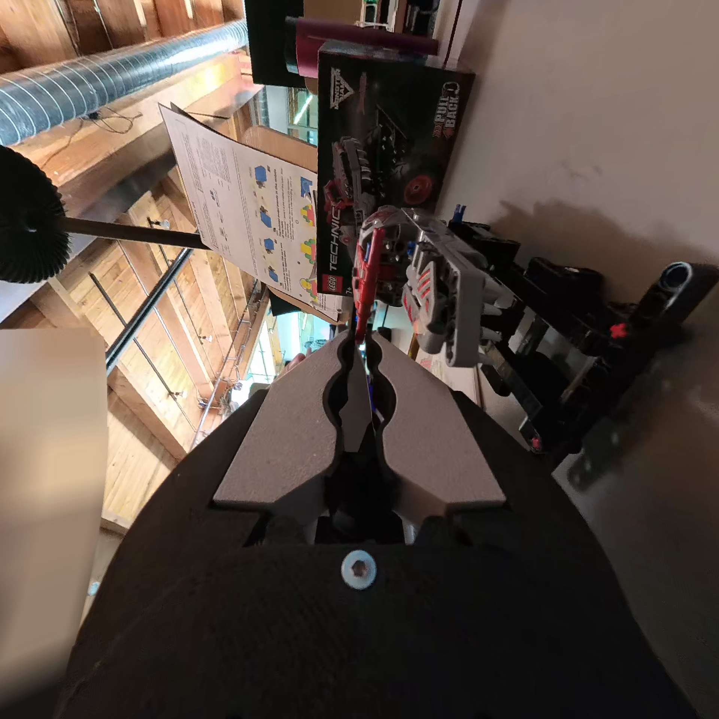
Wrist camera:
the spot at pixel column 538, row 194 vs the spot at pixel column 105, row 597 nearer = The spot at pixel column 105, row 597
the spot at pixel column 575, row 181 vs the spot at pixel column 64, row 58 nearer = The spot at pixel column 575, row 181
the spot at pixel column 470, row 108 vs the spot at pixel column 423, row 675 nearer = The spot at pixel column 423, row 675
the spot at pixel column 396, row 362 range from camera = 10.7 cm
